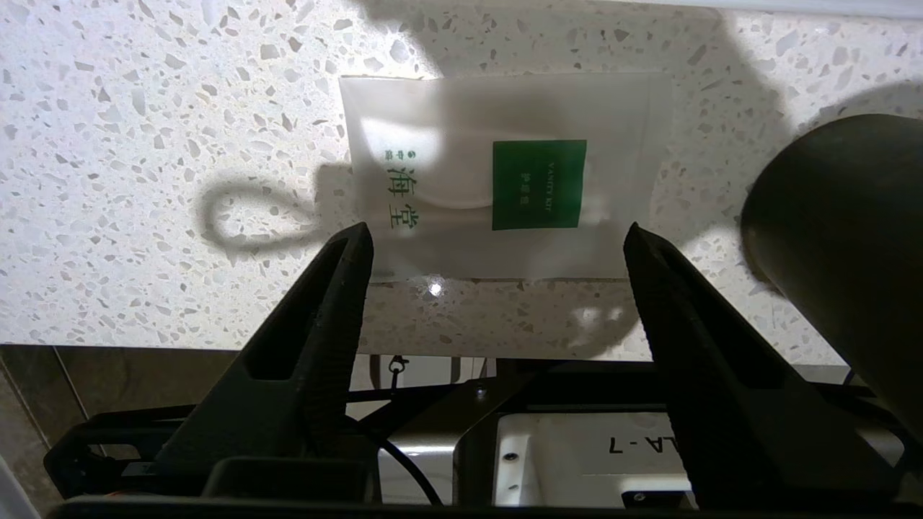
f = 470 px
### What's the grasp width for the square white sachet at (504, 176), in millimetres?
roughly 67 millimetres

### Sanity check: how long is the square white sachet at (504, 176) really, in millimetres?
roughly 96 millimetres

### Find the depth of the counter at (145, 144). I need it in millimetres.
roughly 147 millimetres

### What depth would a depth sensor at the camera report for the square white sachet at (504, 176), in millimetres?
roughly 149 millimetres

